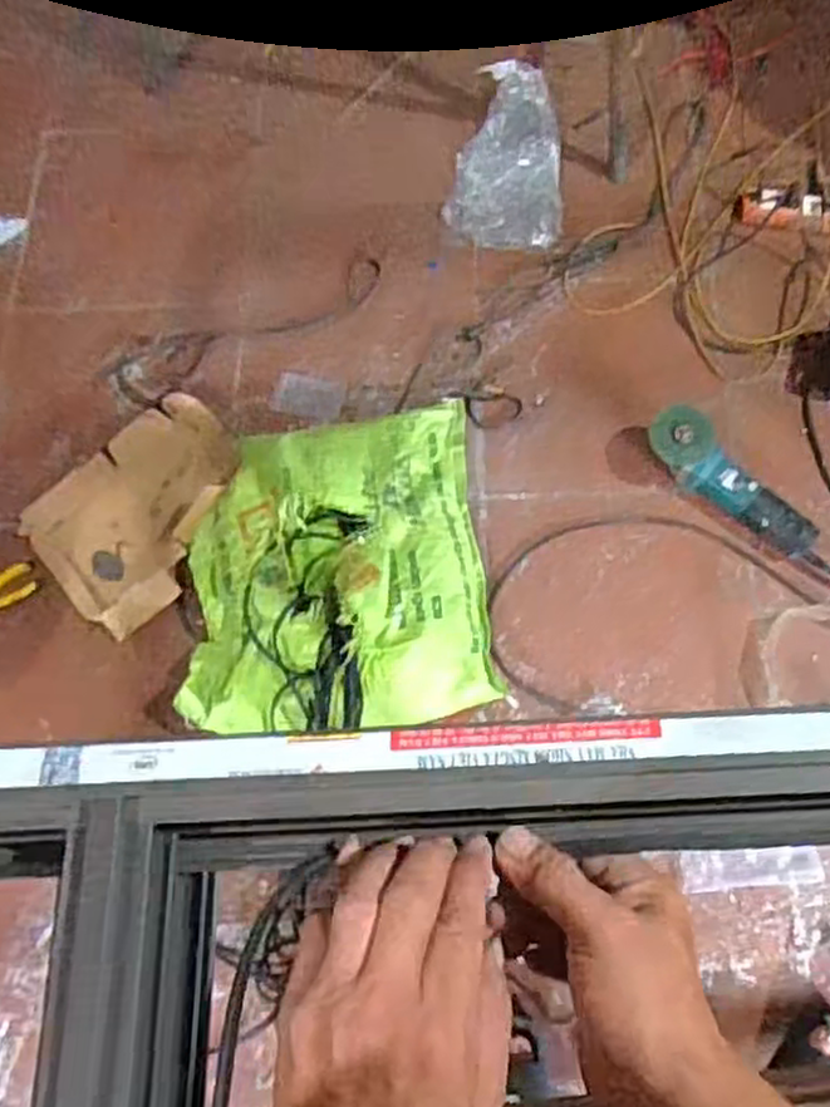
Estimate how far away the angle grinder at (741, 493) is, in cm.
137.5
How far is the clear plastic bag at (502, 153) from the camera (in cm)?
165.0
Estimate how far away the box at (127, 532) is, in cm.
142.7
